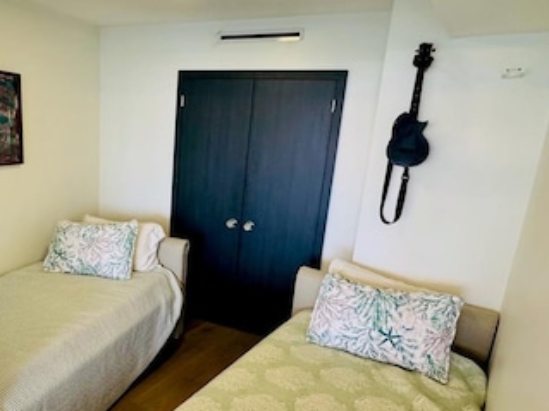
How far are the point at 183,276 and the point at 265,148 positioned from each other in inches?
39.8

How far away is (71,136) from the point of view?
9.86 ft

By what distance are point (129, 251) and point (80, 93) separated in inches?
49.4

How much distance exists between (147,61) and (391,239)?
2.05 metres

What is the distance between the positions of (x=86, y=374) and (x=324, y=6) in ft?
7.53

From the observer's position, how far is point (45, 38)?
2.69m

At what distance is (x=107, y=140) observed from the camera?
10.9 feet

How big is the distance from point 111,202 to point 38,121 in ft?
2.95

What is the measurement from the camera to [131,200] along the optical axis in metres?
3.35

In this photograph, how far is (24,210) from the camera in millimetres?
2655

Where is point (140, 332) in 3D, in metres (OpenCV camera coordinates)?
(-0.76, 0.72, 2.38)

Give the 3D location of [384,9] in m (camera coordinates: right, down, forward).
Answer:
(0.56, -1.06, 2.72)

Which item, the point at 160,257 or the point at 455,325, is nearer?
the point at 455,325

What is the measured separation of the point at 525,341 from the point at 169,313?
192 cm

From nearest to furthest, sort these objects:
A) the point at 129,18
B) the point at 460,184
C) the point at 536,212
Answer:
the point at 536,212 < the point at 460,184 < the point at 129,18

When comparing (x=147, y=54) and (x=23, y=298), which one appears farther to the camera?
(x=147, y=54)

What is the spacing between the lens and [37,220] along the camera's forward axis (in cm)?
277

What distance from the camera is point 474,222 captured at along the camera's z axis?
7.72 feet

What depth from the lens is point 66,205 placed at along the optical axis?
3.03 metres

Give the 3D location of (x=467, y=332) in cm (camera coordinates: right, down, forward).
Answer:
(86, 60, 226)

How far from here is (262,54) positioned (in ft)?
9.78

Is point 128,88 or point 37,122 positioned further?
point 128,88

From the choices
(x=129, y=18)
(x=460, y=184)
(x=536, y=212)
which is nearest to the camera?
(x=536, y=212)
